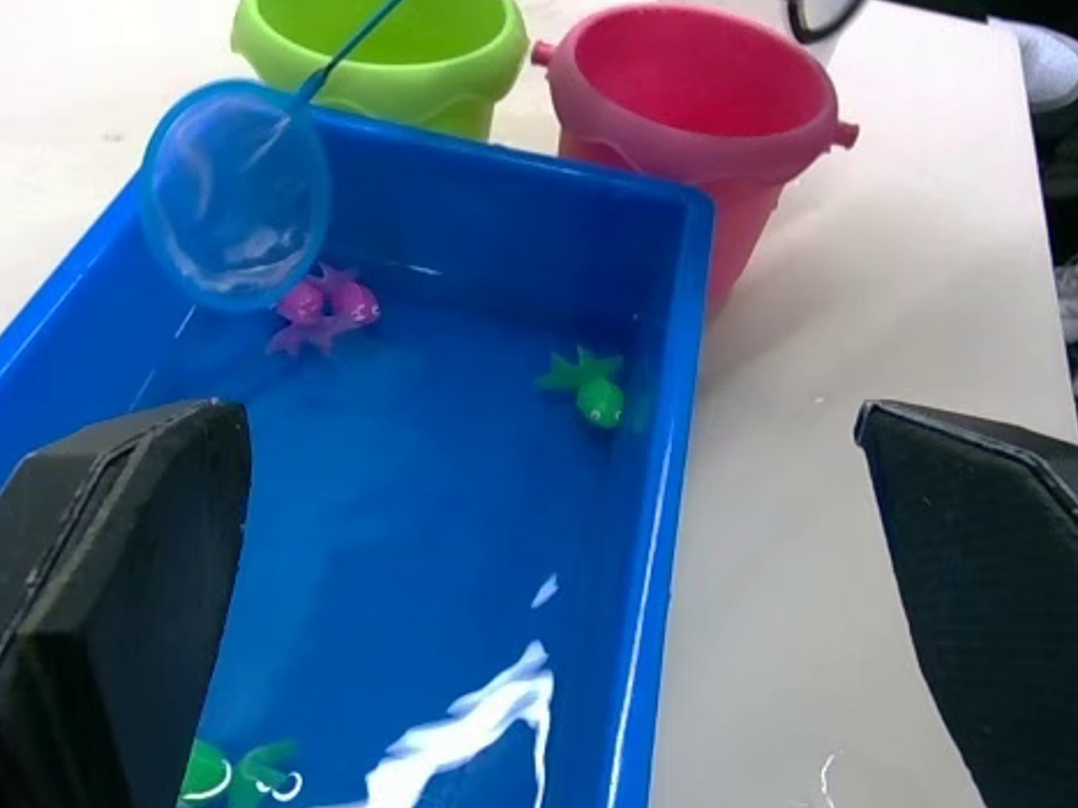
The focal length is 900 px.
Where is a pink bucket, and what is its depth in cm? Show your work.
Pixel: (670, 91)
Endpoints: (597, 14), (776, 198)
Apparent size = sqrt((776 - 597)^2 + (198 - 14)^2) = 257 px
Physical size: about 10.4 cm
Depth = focal length * physical size / apparent size = 900 * 10.4 / 257 = 36.4 cm
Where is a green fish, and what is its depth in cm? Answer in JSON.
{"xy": [589, 379], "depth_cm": 34.2}
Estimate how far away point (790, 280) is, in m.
0.407
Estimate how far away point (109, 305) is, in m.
0.285
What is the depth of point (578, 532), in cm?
30.1
